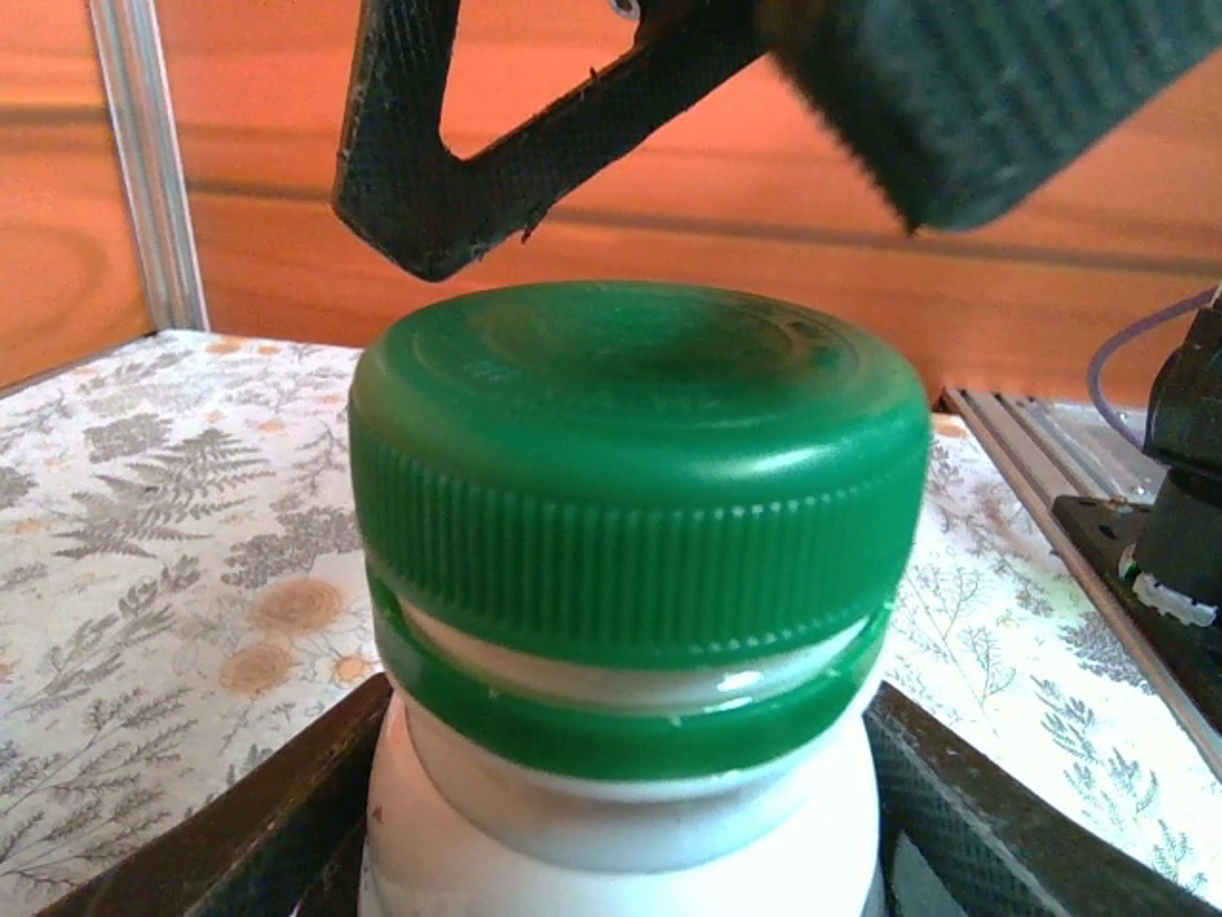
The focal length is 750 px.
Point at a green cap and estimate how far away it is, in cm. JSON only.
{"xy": [640, 469], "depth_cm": 4.9}
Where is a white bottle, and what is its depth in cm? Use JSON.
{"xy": [631, 841], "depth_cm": 6.1}
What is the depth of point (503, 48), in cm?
59.1
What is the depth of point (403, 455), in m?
0.054
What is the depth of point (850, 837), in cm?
7.4
